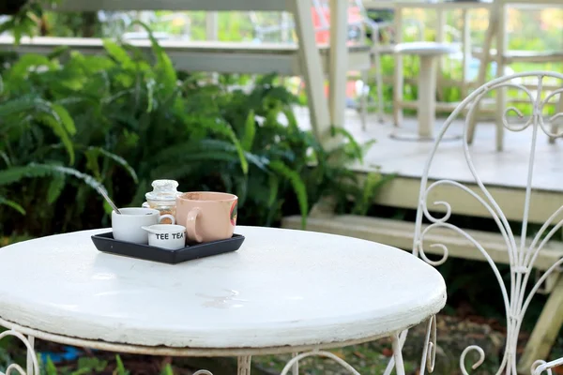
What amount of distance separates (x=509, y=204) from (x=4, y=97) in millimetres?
1889

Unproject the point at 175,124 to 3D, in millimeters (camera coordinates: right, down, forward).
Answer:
(-400, -240, 3342)

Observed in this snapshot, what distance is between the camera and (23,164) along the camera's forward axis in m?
3.07

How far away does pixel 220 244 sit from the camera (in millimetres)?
1414

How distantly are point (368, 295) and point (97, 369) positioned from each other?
162 cm

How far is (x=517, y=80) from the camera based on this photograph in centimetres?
802

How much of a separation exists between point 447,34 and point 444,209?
554 cm

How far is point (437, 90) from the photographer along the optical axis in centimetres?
710

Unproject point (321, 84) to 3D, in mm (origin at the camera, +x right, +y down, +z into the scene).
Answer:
(160, -414, 3549)

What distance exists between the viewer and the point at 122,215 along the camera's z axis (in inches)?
55.6

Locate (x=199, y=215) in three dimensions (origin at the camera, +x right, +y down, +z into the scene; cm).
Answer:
(-13, 4, 141)

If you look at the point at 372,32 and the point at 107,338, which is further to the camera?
the point at 372,32

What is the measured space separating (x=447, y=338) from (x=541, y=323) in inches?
13.2

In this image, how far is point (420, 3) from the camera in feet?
18.9

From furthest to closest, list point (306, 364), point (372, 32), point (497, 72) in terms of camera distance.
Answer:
point (372, 32)
point (497, 72)
point (306, 364)

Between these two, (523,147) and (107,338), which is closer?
(107,338)

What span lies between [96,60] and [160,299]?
2456 mm

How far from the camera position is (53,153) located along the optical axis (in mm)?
3135

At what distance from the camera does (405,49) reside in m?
5.17

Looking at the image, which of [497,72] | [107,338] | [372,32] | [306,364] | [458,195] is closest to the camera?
[107,338]

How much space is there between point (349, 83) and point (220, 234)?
7.75 metres

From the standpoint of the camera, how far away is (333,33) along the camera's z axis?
11.8 feet
